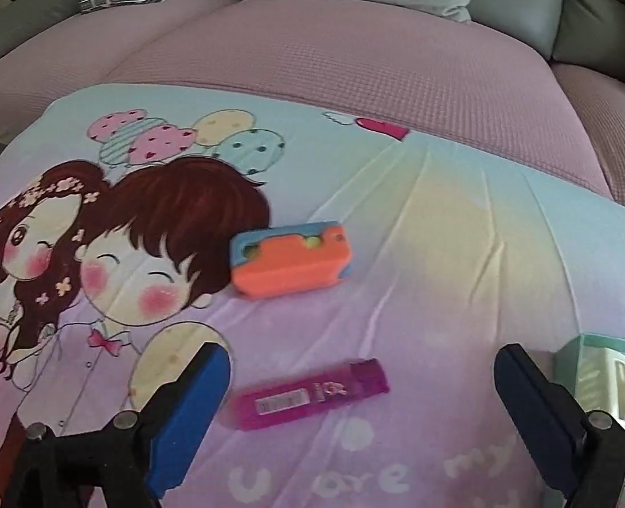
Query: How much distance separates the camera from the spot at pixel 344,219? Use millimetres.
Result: 238 mm
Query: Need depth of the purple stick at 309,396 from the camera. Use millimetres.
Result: 167 mm
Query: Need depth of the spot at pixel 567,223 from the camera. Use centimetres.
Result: 23.8 cm
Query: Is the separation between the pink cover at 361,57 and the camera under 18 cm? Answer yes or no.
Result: no
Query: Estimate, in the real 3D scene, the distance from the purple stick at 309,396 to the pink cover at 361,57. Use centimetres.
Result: 40.7 cm
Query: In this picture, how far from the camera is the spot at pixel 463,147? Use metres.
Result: 0.300 m
